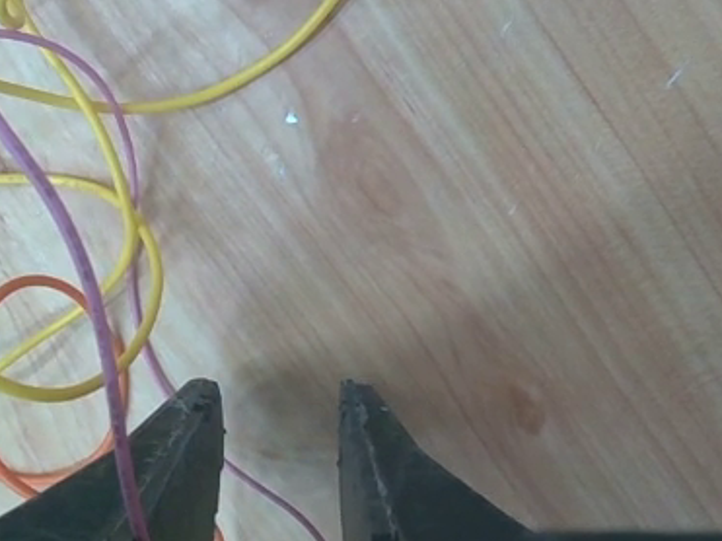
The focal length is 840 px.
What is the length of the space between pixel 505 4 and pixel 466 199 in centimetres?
3.0

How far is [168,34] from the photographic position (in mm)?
140

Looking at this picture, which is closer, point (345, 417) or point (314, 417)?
point (345, 417)

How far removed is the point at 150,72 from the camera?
143 millimetres

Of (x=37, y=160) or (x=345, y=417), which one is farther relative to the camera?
(x=37, y=160)

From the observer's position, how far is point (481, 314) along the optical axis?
0.468 feet

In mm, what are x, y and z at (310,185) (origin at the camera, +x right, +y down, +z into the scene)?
(-9, -14, 143)

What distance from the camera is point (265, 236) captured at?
0.146 m

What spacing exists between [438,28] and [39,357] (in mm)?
98

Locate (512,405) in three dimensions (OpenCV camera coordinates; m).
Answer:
(0.026, 0.024, 0.146)

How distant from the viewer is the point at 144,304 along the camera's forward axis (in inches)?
6.07

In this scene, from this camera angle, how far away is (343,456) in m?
0.134

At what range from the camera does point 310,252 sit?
0.478 feet

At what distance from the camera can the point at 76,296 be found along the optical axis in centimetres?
15.5

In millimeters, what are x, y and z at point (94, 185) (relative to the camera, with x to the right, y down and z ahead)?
(-48, -15, 149)

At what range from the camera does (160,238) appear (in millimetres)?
150

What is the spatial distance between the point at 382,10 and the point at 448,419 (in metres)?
0.070

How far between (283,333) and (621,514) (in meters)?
0.067

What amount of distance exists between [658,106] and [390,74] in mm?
41
